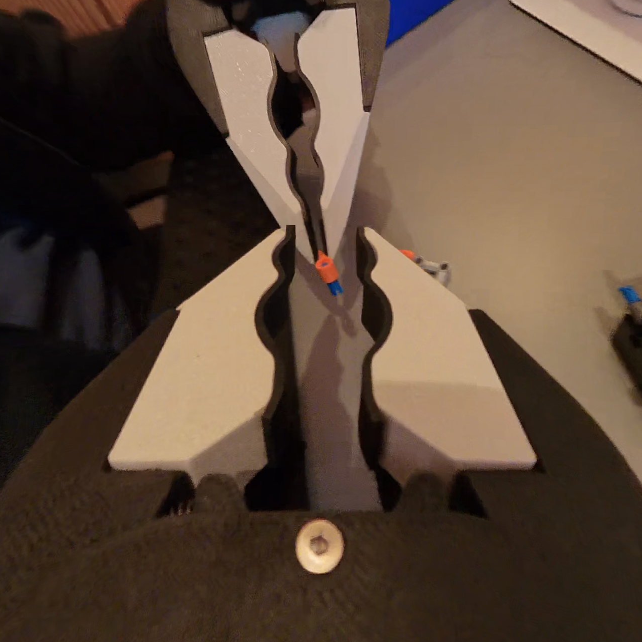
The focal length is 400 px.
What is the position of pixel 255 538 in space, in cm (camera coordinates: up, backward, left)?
(-2.6, -5.4, 0.8)

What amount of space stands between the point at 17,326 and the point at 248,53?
0.684 ft

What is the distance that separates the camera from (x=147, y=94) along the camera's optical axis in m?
0.306

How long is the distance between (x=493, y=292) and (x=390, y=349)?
0.560ft

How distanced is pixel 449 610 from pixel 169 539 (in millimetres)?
34

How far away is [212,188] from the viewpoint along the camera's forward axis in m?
0.322

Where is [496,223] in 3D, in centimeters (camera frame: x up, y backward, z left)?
(6.4, -24.9, -11.2)

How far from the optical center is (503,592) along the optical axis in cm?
5.0

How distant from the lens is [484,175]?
0.268 meters

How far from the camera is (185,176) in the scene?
1.130 ft

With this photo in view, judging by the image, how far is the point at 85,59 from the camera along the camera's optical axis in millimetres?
310

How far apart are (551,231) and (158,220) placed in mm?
519

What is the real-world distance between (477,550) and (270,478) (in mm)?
168

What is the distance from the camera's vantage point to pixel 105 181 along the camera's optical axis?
0.561 m

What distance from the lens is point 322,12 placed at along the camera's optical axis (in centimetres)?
14.7

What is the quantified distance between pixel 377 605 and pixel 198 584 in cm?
2.0

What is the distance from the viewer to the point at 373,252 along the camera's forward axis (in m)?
0.114

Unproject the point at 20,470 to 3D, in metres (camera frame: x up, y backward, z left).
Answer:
(-0.022, -0.066, 0.046)
